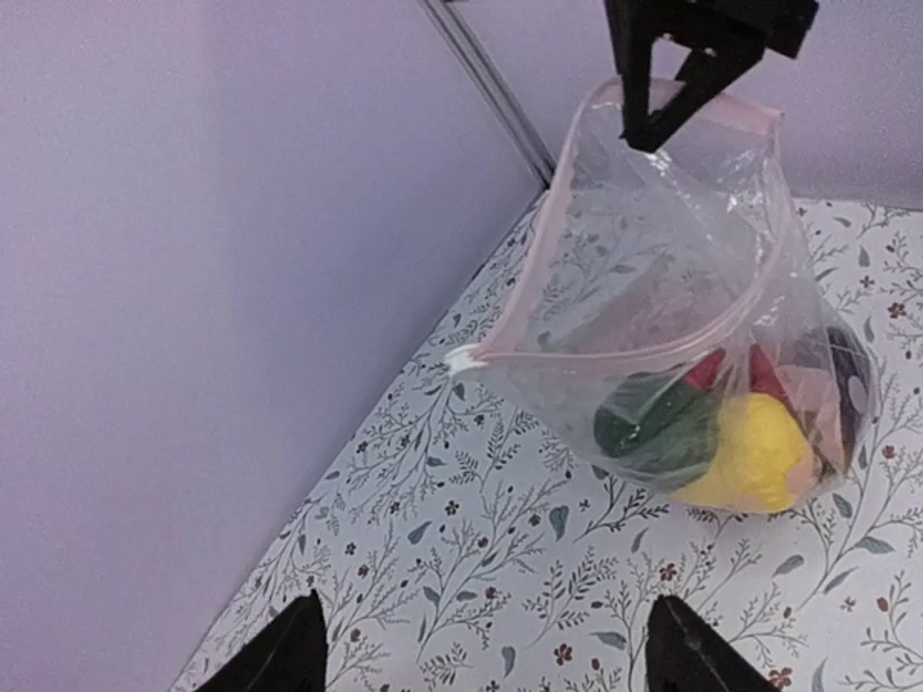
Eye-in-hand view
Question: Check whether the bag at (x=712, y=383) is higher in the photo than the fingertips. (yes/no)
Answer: yes

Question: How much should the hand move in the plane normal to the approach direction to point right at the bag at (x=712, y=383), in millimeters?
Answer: right: 119 mm; down: 35 mm

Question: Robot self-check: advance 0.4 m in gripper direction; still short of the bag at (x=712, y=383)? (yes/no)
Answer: no

